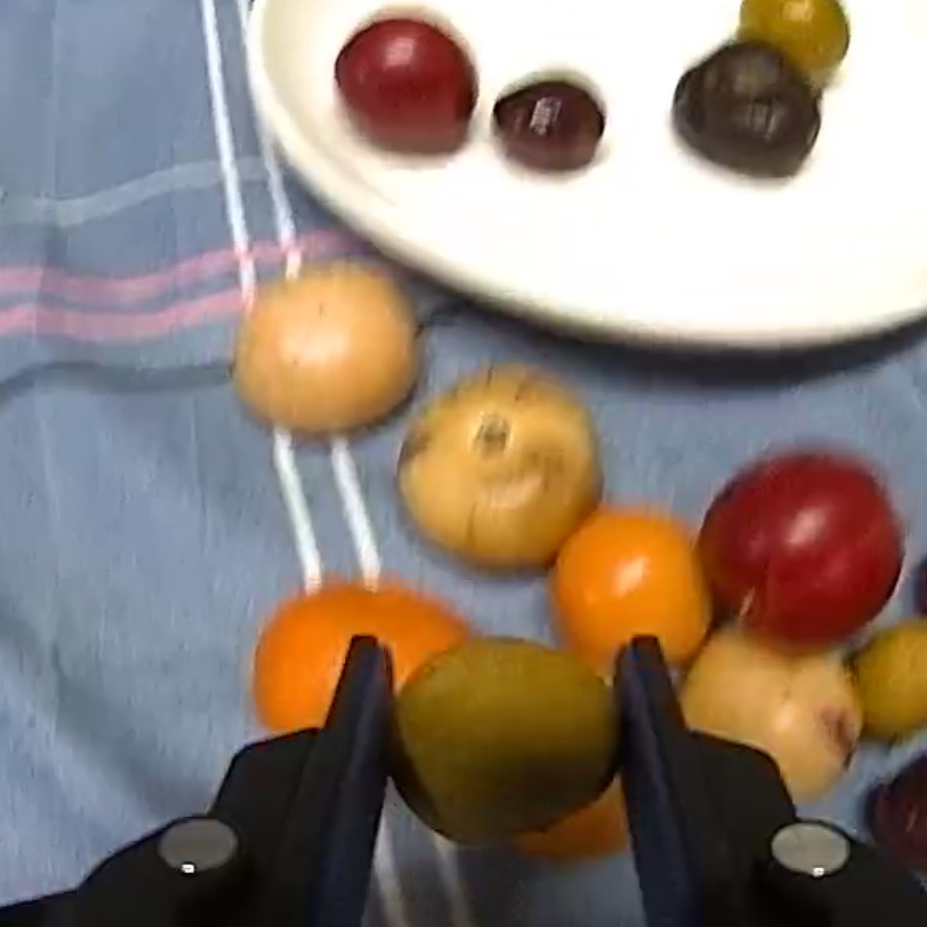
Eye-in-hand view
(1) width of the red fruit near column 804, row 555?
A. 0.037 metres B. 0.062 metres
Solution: A.
